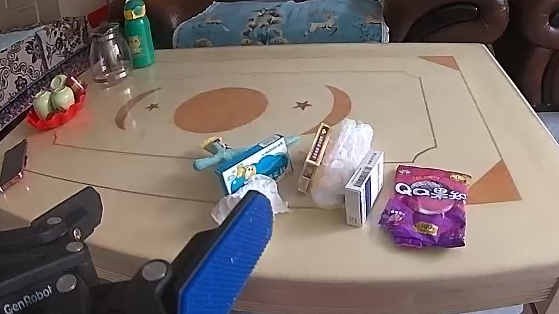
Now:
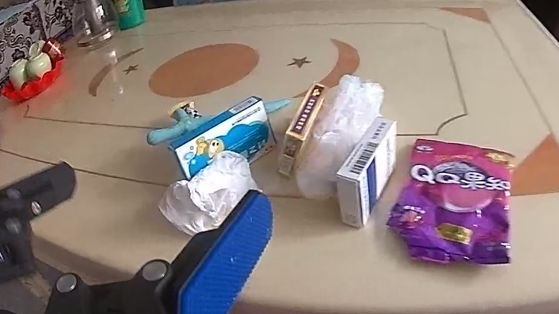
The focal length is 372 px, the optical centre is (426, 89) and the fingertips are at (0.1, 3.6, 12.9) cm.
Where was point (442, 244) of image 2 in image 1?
[418, 236]
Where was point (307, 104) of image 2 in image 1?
[318, 140]
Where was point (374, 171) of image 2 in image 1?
[369, 186]
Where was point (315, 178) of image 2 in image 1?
[327, 193]
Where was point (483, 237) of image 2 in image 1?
[446, 230]
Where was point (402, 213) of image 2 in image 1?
[389, 215]
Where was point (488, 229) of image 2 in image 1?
[449, 226]
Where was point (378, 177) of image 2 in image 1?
[372, 191]
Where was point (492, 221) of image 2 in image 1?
[453, 220]
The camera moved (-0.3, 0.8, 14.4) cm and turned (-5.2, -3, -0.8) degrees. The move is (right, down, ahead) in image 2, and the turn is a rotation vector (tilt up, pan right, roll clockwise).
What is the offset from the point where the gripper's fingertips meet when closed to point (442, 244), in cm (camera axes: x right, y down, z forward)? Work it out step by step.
Match in image 1: (418, 236)
Lens distortion: small
With the camera's turn undone = (418, 236) rotated by (5.2, 3, 0.8) degrees = (436, 198)
Disparity in y = 198 − 244 = -46 px
Pixels from centre = 198 − 89 = 109 px
Depth = (focal length × move down − pixels from centre × move ahead) / disparity = (372 × 0.8 − 109 × 14.4) / (-46) = (297.6 − 1569.6) / (-46) = -1272 / (-46) = 27.7 cm
Right of the camera ≈ 1.3 cm
Down from the camera ≈ 12.3 cm
Offset = (right, down, depth) − fingertips = (1.3, 12.3, 27.7) − (0.1, 3.6, 12.9) = (1.2, 8.7, 14.8) cm
Would closing now pinch that exact spot? no
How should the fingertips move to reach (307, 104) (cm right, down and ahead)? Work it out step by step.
Match in image 1: (318, 140)
Lens distortion: small
With the camera's turn undone = (318, 140) rotated by (5.2, 3, 0.8) degrees = (339, 104)
Disparity in x = 339 − 307 = 32 px
Pixels from centre = 339 − 426 = -87 px
Depth = (focal length × move right − pixels from centre × move ahead) / disparity = (372 × (-0.3) − (-87) × 14.4) / 32 = (-111.6 − (-1252.8)) / 32 = 1141.2 / 32 = 35.7 cm
Right of the camera ≈ -11.8 cm
Down from the camera ≈ 1.5 cm
Offset = (right, down, depth) − fingertips = (-11.8, 1.5, 35.7) − (0.1, 3.6, 12.9) = (-11.9, -2.1, 22.8) cm
Would closing now pinch that exact spot? no
